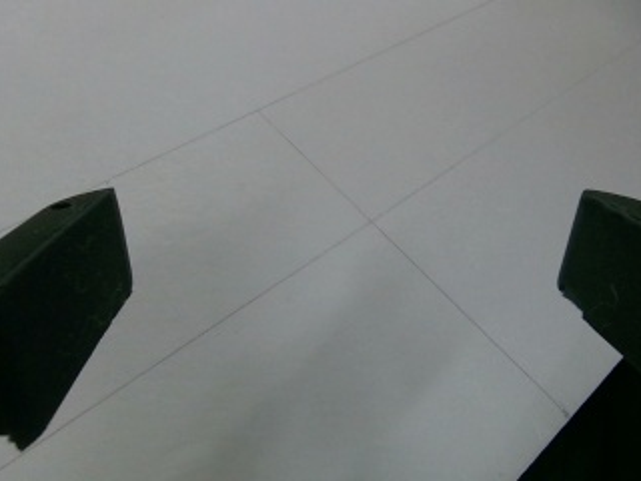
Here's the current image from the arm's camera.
**How far into the scene is the surface at 167,299, counting from the camera (centimeters)?**
17.5 centimetres

**I want to know how far the surface at 131,225 is from the camera. In centimeters, please.**
19.3 centimetres

**What's the camera depth reading for the surface at 185,305 (centimeters)?**
17.4 centimetres

**How far away does the surface at 381,169 sit from the point where this was shot (centimeters)?**
22.0 centimetres

**Let me know the depth of the surface at 323,409. In centimeters, please.**
15.6 centimetres

**Say how far the surface at 167,299 is from the surface at 409,199. In centimeters, please.**
11.9 centimetres

